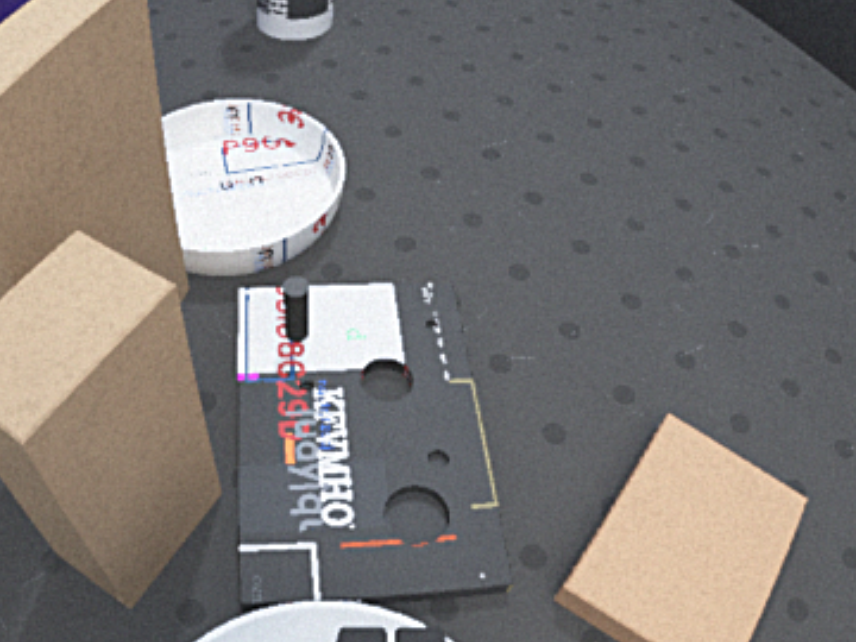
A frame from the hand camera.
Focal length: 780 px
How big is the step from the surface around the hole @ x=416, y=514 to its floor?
0.6 cm
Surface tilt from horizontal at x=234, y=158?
0°
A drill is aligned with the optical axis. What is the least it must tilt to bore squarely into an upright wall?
50°
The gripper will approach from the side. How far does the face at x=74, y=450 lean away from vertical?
0°
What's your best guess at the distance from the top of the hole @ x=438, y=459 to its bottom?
0.4 cm
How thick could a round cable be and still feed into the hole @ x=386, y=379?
2.1 cm
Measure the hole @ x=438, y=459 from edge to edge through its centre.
0.8 cm
